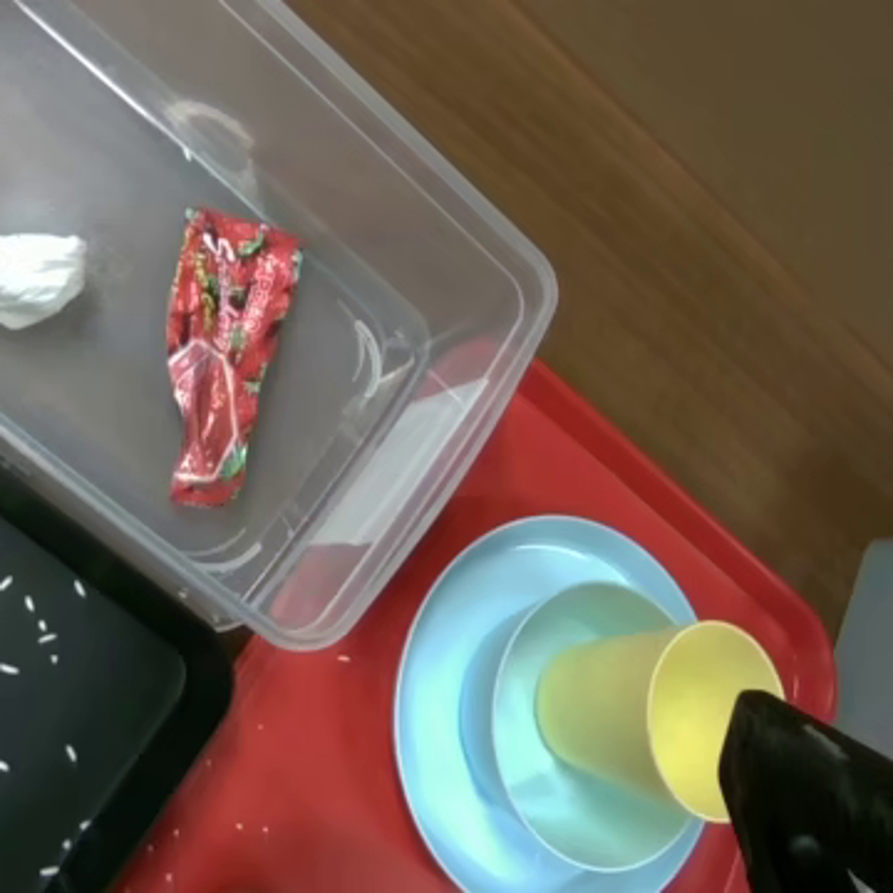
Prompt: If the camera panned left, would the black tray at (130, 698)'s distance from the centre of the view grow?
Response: No.

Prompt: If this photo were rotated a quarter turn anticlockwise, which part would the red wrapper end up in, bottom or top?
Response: Bottom.

